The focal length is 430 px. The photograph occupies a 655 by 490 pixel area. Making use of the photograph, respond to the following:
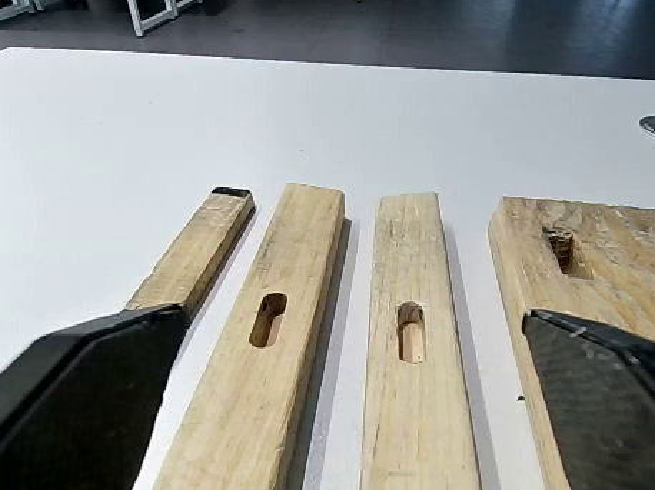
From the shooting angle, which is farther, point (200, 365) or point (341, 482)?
point (200, 365)

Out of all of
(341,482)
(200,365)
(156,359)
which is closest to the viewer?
(156,359)

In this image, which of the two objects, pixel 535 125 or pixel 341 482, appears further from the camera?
pixel 535 125

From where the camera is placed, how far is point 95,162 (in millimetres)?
332

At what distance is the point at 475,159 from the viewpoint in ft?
1.076

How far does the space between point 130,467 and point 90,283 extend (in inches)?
6.93

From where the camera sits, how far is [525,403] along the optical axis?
0.158 metres

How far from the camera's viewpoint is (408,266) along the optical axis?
0.198 meters

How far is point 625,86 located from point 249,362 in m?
0.493

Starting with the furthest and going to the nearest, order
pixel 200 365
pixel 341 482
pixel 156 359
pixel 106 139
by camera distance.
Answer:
pixel 106 139, pixel 200 365, pixel 341 482, pixel 156 359

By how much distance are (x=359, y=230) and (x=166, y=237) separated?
109 millimetres

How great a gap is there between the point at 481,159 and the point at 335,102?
0.155m

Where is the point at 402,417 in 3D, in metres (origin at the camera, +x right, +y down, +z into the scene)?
(0.024, 0.056, 0.134)

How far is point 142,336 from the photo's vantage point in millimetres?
79

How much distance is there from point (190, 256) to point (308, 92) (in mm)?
264

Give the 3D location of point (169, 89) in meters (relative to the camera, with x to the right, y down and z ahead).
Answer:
(-0.145, -0.143, 0.444)

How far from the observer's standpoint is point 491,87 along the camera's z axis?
0.445 metres

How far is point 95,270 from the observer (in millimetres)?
235

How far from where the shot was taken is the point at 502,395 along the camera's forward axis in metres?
0.162

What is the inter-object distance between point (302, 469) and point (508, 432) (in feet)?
0.251

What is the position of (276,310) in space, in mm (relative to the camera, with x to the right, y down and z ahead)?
(-22, 29, 188)

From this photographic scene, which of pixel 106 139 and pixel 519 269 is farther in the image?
pixel 106 139

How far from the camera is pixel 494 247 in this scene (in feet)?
0.746
